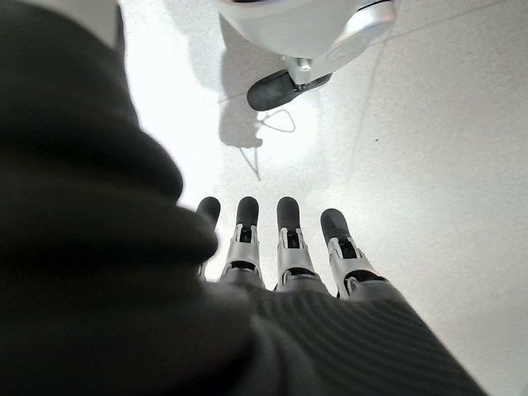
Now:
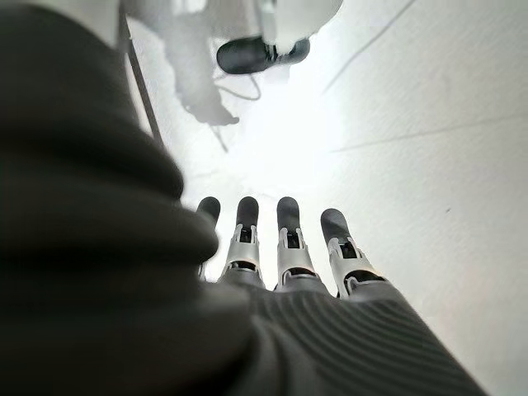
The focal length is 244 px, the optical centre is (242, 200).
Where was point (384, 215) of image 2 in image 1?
[315, 152]
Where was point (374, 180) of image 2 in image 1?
[296, 116]
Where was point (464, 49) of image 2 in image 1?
out of view
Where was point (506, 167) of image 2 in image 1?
[437, 80]
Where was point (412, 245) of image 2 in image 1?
[354, 181]
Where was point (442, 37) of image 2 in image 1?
out of view
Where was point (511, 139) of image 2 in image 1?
[434, 48]
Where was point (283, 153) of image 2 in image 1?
[199, 102]
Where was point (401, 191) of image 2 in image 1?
[327, 124]
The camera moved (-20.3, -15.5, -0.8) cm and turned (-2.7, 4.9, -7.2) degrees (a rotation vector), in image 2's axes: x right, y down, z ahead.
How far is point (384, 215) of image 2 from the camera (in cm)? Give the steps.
Same point in image 1: (315, 152)
Lens distortion: small
Corrected for the turn = (315, 152) rotated by (2.7, -4.9, 7.2) degrees = (299, 149)
Parallax in x = 299 - 384 = -85 px
Pixels from centre = 299 - 242 = 57 px
Depth = (focal length * move right - pixels from centre * move ahead) / parallax = (244 * (-20.3) - 57 * (-0.8)) / (-85) = (-4953.2 - (-45.6)) / (-85) = -4907.6 / (-85) = 57.7 cm
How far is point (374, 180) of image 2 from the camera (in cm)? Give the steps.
Same point in image 1: (296, 116)
Lens distortion: small
Corrected for the turn = (296, 116) rotated by (2.7, -4.9, 7.2) degrees = (286, 111)
Parallax in x = 286 - 374 = -88 px
Pixels from centre = 286 - 242 = 44 px
Depth = (focal length * move right - pixels from centre * move ahead) / parallax = (244 * (-20.3) - 44 * (-0.8)) / (-88) = (-4953.2 - (-35.2)) / (-88) = -4918 / (-88) = 55.9 cm
